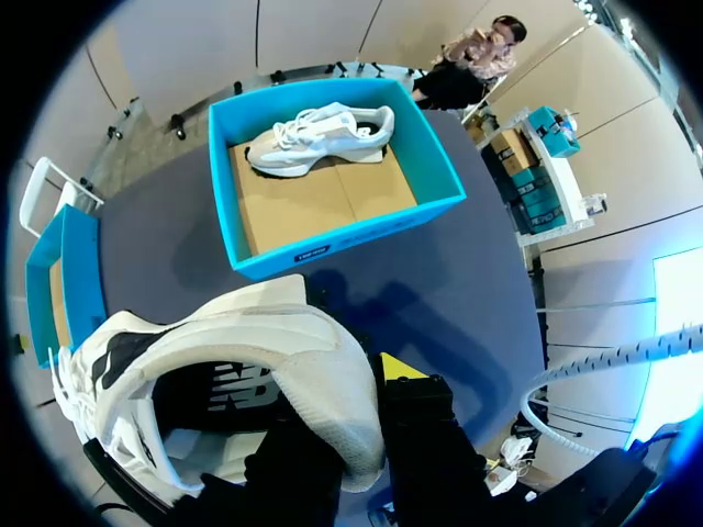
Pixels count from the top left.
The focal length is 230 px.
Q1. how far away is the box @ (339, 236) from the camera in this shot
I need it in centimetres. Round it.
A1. 30 centimetres

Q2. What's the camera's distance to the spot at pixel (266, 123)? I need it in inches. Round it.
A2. 14 inches

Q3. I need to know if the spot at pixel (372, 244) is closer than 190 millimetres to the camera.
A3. No

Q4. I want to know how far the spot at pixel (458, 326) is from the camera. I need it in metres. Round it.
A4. 0.48 metres

